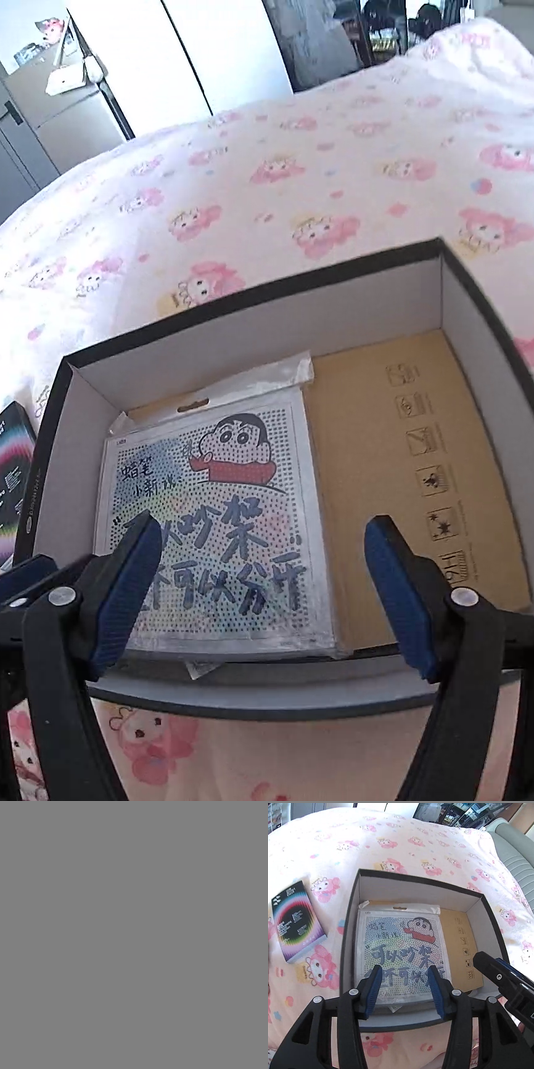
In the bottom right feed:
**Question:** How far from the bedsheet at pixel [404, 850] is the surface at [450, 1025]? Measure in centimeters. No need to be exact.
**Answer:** It comes to 62 centimeters.

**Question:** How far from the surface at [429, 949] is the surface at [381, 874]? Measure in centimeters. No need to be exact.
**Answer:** It comes to 18 centimeters.

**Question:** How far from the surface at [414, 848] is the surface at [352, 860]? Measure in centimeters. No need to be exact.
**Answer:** It comes to 30 centimeters.

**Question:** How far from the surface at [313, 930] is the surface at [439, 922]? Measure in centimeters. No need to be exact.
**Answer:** It comes to 29 centimeters.

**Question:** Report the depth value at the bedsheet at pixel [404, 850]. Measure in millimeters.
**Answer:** 444 millimeters from the camera.

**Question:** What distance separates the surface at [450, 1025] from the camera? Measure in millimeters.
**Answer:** I'd say 219 millimeters.

